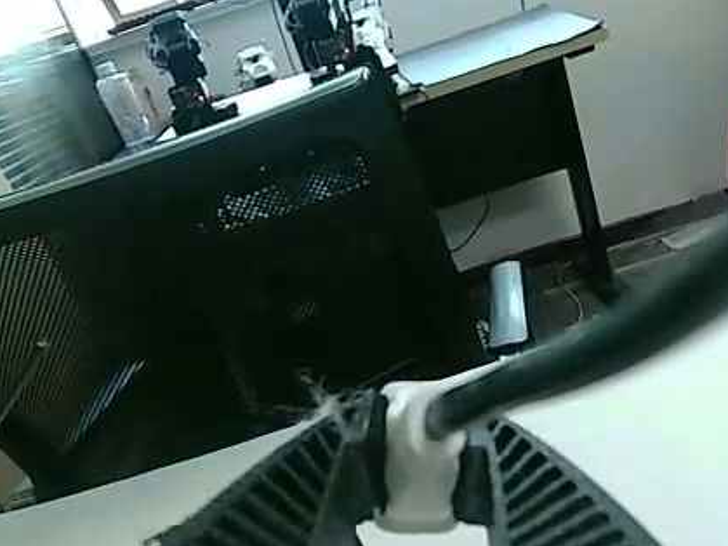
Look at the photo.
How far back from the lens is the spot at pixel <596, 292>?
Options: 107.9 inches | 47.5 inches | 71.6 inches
71.6 inches
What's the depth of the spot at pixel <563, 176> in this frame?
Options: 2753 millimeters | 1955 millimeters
1955 millimeters
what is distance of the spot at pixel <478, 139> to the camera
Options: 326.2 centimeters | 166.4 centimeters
166.4 centimeters
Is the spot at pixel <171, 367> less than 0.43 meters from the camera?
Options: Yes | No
No
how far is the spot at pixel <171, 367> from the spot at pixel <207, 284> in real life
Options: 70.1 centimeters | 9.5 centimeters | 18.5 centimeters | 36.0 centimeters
9.5 centimeters
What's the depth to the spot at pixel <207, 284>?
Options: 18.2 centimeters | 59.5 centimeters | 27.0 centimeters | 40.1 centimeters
59.5 centimeters
